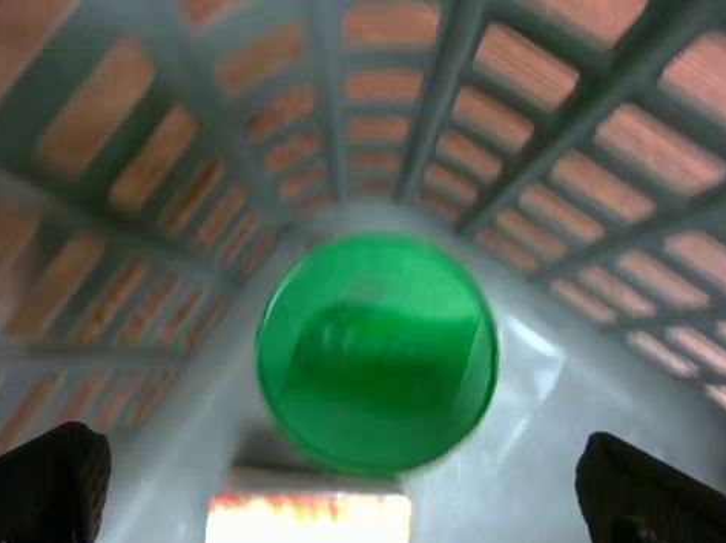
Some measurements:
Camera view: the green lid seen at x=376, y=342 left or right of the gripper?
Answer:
right
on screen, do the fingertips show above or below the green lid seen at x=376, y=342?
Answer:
below
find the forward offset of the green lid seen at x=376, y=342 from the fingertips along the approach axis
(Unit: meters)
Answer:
0.047
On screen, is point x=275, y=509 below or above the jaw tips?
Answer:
below
